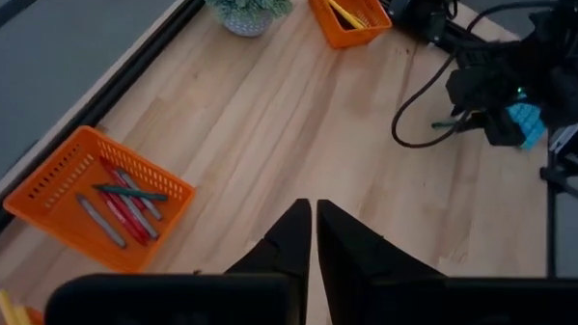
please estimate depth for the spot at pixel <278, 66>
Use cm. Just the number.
54
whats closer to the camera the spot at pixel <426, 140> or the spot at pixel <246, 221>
spot at pixel <246, 221>
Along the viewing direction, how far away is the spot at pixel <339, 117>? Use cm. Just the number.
53
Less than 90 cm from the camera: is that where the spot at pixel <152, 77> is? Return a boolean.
true
